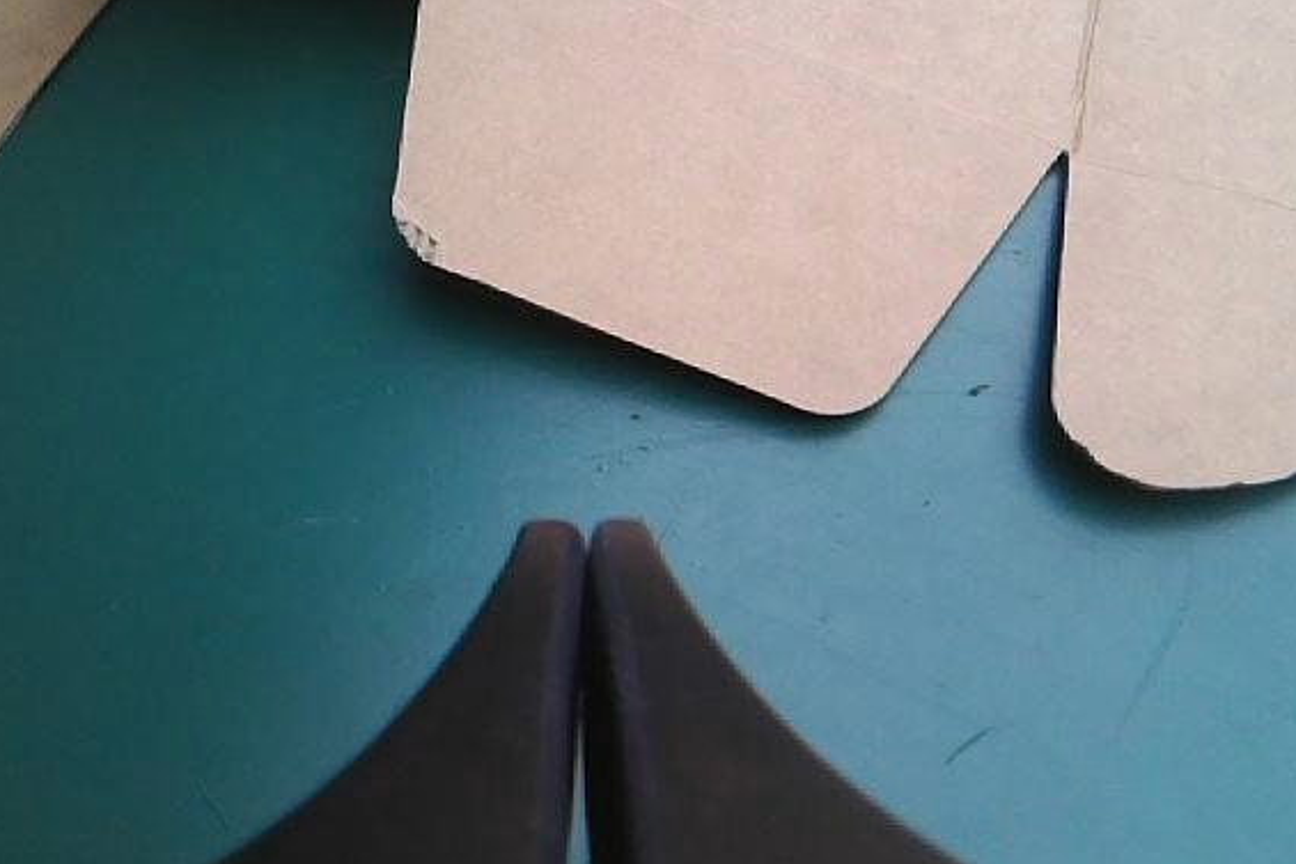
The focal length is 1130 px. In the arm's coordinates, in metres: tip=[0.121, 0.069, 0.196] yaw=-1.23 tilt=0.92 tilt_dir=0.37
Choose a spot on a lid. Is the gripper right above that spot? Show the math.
Lid: at (758, 152)
Where the gripper would land: (590, 784)
Gap right in the image ~ 0.043 m
Gap up in the image ~ 0.154 m
Image right, in the arm's axes = (cos(yaw), sin(yaw)) = (cos(-1.23), sin(-1.23)) = (0.334, -0.942)
Image up, in the arm's axes = (-sin(yaw), cos(yaw)) = (0.942, 0.334)
Move = gap right * image right + gap up * image up = 0.043 * (0.334, -0.942) + 0.154 * (0.942, 0.334) = (0.159, 0.011) m
New position = tip + move = (0.121, 0.069) + (0.159, 0.011) = (0.280, 0.080) m
Distance to move = sqrt(0.159**2 + 0.011**2) = 0.159 m
Lined up (within 0.02 m)? 0.159 >= 0.02, so no
